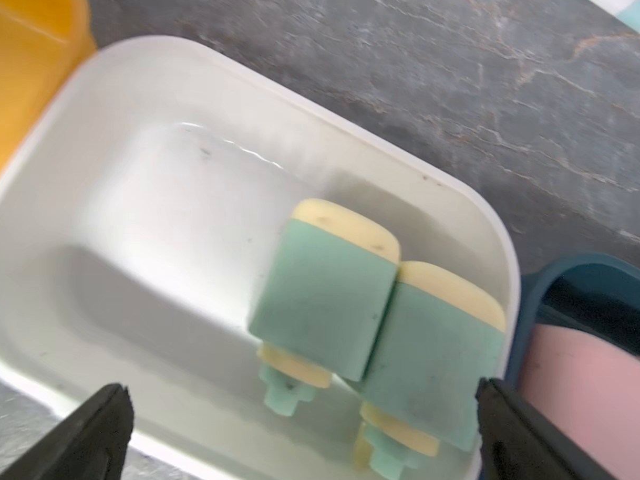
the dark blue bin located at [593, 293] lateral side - Right
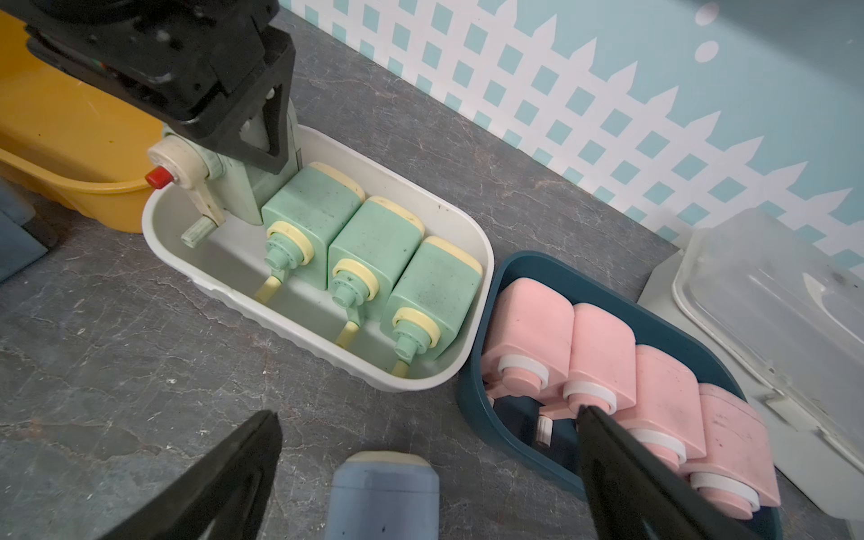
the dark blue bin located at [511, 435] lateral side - Right
